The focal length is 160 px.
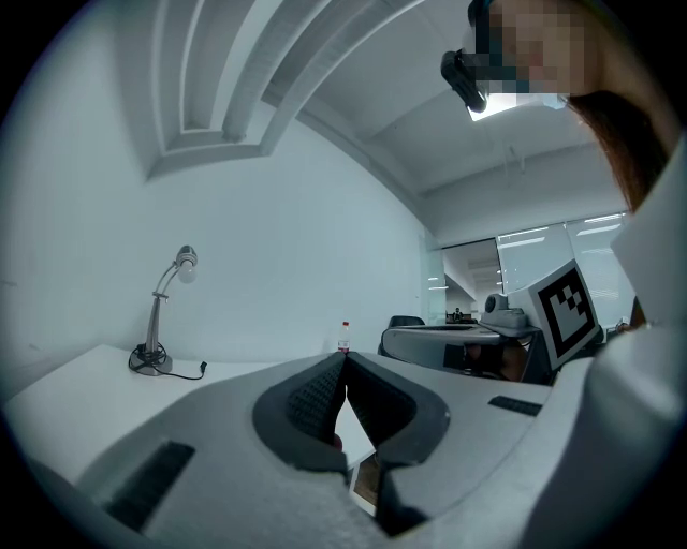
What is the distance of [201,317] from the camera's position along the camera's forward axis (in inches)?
20.89

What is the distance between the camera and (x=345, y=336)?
0.85 meters

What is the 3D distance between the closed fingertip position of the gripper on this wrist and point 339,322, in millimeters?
926

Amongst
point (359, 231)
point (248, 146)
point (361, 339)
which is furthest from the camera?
point (359, 231)

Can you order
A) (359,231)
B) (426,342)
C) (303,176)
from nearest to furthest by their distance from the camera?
(426,342) → (303,176) → (359,231)

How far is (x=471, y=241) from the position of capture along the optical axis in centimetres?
209.9

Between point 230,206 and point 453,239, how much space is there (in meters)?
2.83

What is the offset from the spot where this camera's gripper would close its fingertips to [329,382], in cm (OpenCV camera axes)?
(-1.6, 0.7, -3.0)

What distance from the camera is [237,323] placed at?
24.69 inches

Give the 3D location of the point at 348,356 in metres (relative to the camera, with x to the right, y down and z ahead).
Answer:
(0.003, 0.053, 0.097)

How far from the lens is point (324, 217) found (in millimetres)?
1018

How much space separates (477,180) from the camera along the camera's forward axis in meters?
2.06

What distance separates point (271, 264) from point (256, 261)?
7.5cm

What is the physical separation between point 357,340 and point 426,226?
241.2cm

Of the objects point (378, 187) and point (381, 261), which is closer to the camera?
point (381, 261)

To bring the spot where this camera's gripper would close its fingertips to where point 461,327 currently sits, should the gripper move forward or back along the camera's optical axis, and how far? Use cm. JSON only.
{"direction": "forward", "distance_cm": 4.1}

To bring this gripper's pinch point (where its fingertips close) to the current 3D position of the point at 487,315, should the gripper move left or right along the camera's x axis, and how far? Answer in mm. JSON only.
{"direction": "right", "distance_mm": 147}

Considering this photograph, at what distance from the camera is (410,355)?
115 mm

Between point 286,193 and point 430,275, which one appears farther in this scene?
point 430,275

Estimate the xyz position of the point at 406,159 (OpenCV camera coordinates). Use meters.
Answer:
(0.979, -1.817, 2.162)

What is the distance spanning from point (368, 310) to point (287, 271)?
2.217 ft

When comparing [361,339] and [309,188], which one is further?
[361,339]

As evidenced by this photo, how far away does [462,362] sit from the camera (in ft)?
0.30

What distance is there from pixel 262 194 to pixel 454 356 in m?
0.97

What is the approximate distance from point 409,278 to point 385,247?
19.74 inches

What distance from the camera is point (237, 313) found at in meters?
0.63

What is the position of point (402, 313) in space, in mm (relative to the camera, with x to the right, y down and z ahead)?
(562, 390, 1507)
